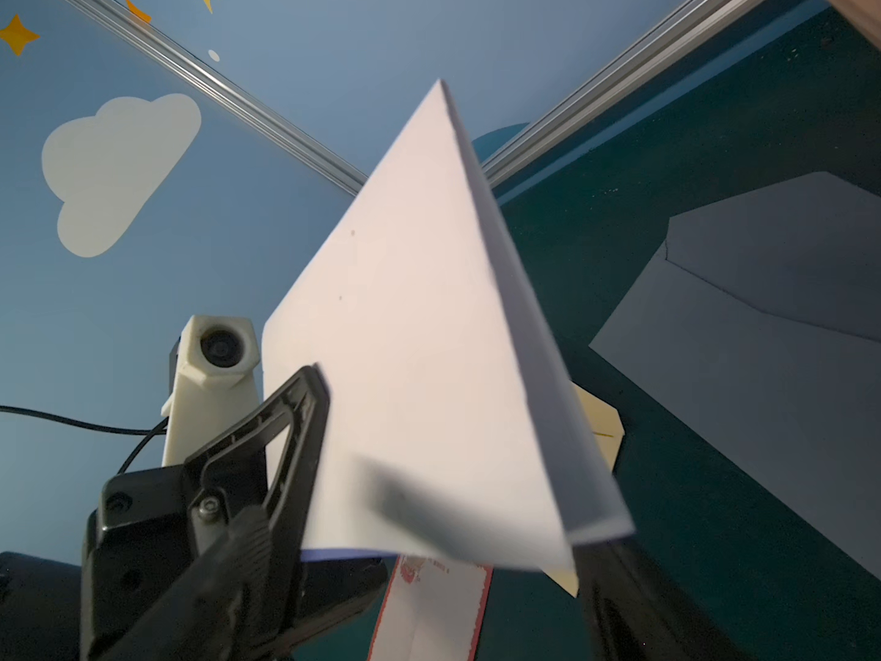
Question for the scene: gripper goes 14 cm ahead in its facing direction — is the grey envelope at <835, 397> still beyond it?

nope

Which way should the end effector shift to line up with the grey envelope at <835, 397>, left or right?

right

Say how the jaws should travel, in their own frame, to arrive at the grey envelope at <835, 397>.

right by 22.1 cm, down by 5.1 cm, forward by 10.8 cm

